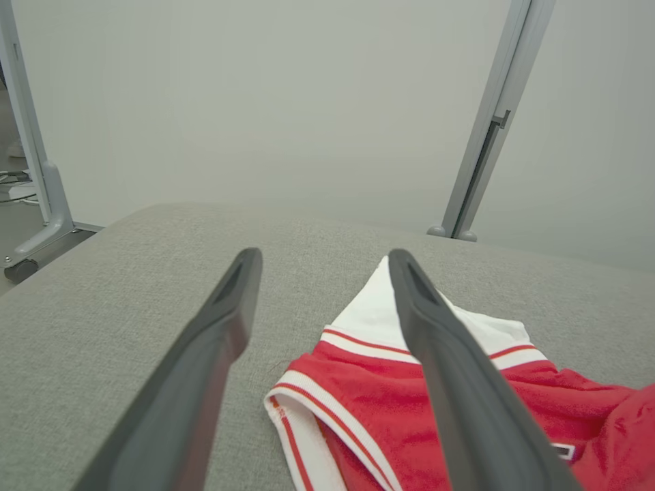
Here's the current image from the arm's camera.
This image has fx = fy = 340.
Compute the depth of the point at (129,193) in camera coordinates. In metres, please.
That's 0.866m.

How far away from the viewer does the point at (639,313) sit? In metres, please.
0.330m, roughly.

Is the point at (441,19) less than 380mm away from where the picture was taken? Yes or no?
no

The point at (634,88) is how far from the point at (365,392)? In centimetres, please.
roughly 73.9cm

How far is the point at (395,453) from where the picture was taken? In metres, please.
I'd estimate 0.186m.

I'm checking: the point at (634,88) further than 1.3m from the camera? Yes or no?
no

